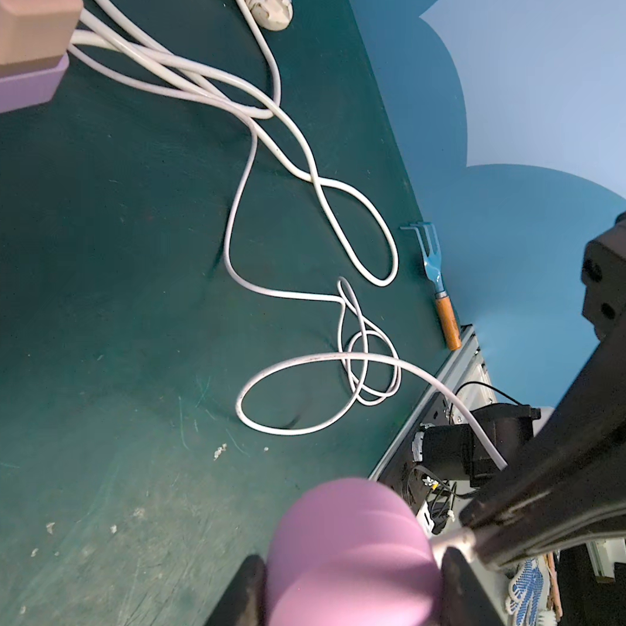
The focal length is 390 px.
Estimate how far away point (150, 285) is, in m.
0.262
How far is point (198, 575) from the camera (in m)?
0.255
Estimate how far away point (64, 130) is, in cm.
23.7
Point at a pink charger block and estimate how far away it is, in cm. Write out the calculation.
Location: (355, 580)
Opposite edges: (267, 567), (438, 567)
Span in pixels = 438 - 267 = 171 px
Physical span ≈ 3.6 cm
Depth = focal length * physical span / span in pixels = 390 * 3.6 / 171 = 8.2 cm
